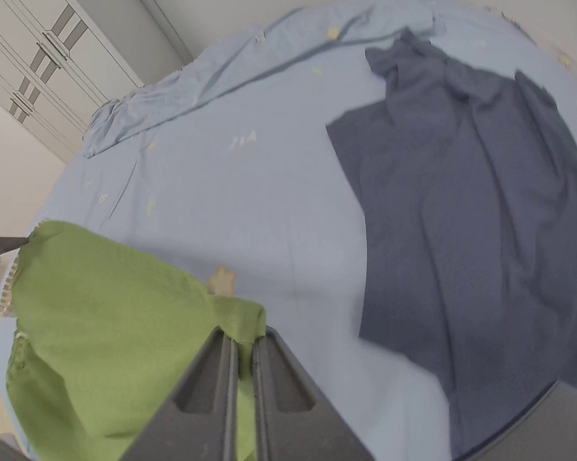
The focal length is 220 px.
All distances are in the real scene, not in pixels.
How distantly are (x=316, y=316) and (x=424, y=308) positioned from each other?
0.09 metres

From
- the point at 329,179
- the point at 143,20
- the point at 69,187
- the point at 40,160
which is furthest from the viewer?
the point at 40,160

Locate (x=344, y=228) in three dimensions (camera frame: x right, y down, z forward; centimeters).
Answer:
(5.6, -0.1, 22.7)

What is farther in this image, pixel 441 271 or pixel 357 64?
pixel 357 64

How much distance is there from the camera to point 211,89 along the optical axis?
48.6 centimetres

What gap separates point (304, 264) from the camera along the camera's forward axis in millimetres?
221

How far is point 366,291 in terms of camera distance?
18.7cm

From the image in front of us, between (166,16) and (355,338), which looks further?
(166,16)

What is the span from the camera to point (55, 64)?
657 millimetres

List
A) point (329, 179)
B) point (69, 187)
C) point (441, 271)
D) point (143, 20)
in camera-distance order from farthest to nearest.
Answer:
point (143, 20) > point (69, 187) > point (329, 179) > point (441, 271)

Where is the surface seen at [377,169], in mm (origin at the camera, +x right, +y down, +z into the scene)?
(100, -65, 241)

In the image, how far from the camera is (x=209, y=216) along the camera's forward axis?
11.43 inches

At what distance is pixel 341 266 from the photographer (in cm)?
21.0

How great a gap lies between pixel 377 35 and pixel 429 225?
46.5cm

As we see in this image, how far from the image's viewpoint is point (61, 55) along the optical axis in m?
0.63

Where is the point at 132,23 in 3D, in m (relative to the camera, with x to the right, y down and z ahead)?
(-0.836, -1.201, 0.765)

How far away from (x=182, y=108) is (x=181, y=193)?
0.35 m

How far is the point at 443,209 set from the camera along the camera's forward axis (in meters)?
0.19

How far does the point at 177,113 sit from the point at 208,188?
1.237ft

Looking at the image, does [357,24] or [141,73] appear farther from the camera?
[141,73]

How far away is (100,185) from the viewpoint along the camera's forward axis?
0.48 meters

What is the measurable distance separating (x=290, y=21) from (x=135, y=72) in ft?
3.15

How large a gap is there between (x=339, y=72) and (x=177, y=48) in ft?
4.80
